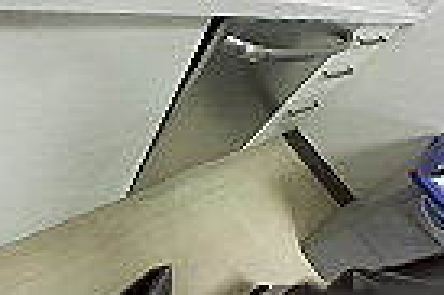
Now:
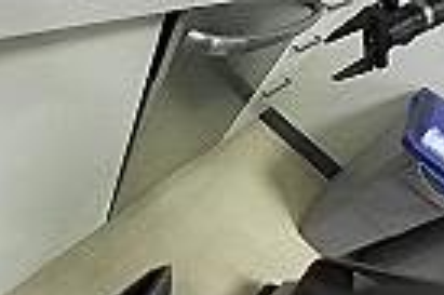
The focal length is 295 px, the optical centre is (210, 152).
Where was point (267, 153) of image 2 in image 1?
[284, 171]
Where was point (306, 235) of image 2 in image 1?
[307, 252]
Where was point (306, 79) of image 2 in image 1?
[333, 106]
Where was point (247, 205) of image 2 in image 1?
[256, 213]
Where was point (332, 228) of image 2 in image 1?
[332, 249]
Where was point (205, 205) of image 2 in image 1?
[216, 204]
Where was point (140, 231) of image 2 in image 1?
[154, 213]
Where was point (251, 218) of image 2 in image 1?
[257, 225]
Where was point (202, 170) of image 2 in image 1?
[220, 172]
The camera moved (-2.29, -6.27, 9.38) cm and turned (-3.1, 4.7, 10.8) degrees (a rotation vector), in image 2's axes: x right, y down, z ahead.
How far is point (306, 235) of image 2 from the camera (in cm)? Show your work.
Same point in image 1: (307, 252)
Lens distortion: small
With the camera's turn undone = (307, 252) rotated by (3.1, -4.7, -10.8) degrees = (294, 216)
Shift in y = 216 - 235 = -19 px
Pixels from centre = 216 - 152 = 64 px
Depth = (focal length * move down - pixels from centre * move ahead) / shift = (295 * (-6.27) - 64 * 9.38) / (-19) = (-1849.65 - 600.32) / (-19) = -2449.97 / (-19) = 128.9 cm
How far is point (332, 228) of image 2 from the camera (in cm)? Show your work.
Same point in image 1: (332, 249)
Lens distortion: small
With the camera's turn undone = (332, 249) rotated by (3.1, -4.7, -10.8) degrees = (317, 208)
Shift in y = 208 - 228 = -20 px
Pixels from centre = 208 - 152 = 56 px
Depth = (focal length * move down - pixels from centre * move ahead) / shift = (295 * (-6.27) - 56 * 9.38) / (-20) = (-1849.65 - 525.28) / (-20) = -2374.93 / (-20) = 118.7 cm
